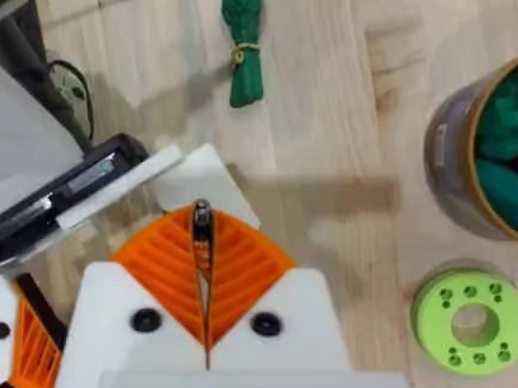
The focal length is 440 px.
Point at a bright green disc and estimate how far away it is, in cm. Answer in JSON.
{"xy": [477, 354], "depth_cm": 37.1}
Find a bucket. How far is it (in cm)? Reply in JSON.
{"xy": [448, 154], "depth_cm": 31.5}
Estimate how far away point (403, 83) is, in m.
0.375
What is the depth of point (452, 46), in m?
0.367
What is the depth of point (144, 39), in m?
0.402
